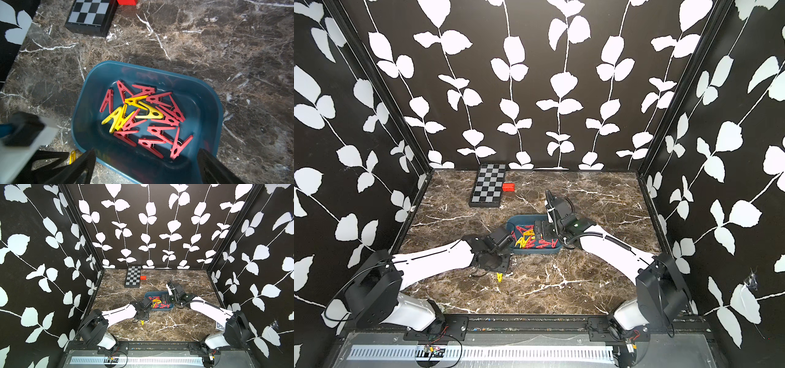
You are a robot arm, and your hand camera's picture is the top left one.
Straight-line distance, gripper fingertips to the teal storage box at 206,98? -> 0.134 m
